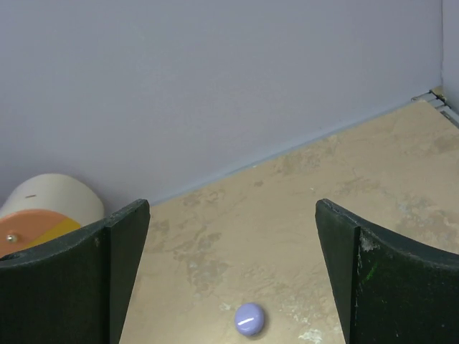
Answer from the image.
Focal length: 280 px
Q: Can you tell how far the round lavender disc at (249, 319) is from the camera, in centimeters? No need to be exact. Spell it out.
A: forty-four centimetres
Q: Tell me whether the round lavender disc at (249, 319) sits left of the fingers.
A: no
